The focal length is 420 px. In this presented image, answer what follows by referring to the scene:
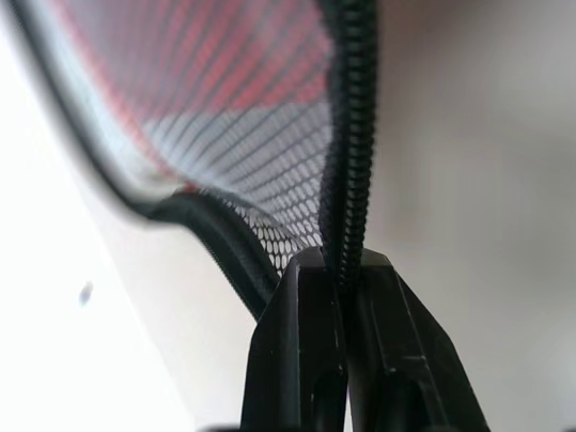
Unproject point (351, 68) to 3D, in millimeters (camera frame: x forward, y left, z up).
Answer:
(84, -12, 29)

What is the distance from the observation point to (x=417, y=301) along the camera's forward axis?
0.07 meters

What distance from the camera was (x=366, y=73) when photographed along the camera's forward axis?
8.3 cm

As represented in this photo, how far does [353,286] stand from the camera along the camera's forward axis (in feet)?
0.24

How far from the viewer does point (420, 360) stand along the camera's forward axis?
6.2cm

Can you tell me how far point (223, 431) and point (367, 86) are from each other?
0.07m

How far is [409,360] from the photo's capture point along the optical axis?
0.201ft

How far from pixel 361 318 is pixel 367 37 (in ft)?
0.18

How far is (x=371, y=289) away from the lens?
7.2 cm

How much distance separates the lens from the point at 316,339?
0.208ft

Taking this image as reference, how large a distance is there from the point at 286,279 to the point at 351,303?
0.040 ft

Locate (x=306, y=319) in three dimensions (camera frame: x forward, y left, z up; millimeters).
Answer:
(66, -3, -16)

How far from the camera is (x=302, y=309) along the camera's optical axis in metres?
0.07

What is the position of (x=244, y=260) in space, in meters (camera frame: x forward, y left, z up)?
(0.110, 0.011, -0.012)

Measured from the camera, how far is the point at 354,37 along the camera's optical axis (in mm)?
83
